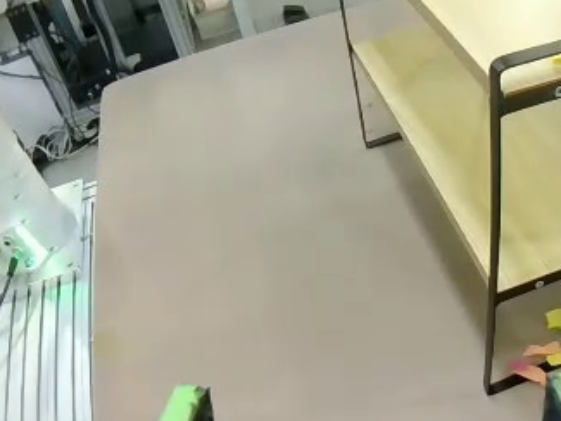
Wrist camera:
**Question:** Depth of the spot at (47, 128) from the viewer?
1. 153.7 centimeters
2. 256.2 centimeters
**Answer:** 2

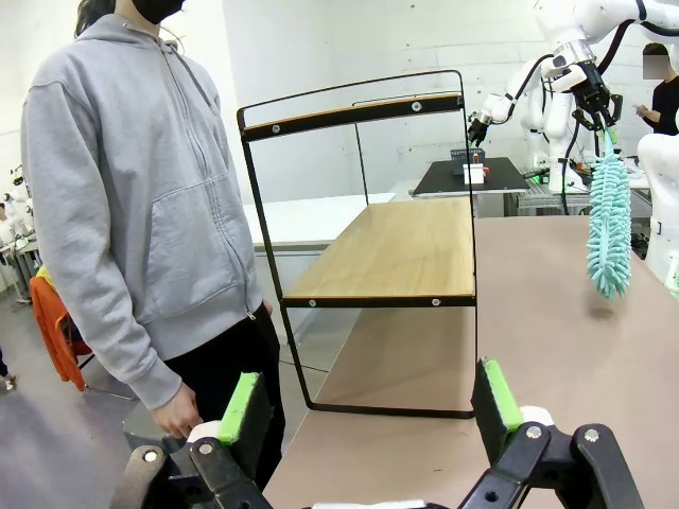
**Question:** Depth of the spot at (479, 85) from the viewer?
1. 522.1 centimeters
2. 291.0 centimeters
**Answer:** 2

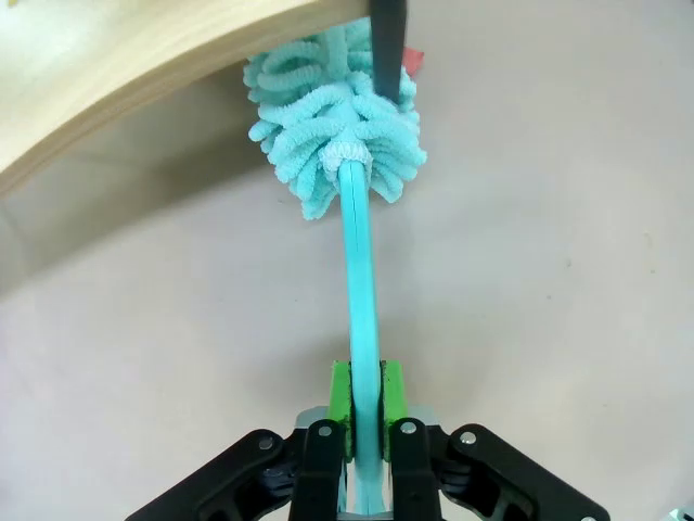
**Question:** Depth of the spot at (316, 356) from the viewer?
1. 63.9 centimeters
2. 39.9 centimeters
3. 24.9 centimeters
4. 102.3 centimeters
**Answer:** 3

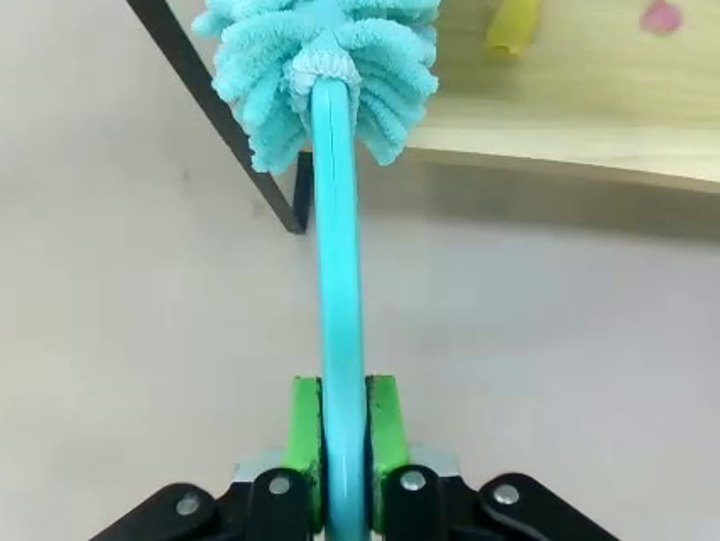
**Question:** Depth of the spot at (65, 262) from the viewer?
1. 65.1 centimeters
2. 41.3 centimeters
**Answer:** 2

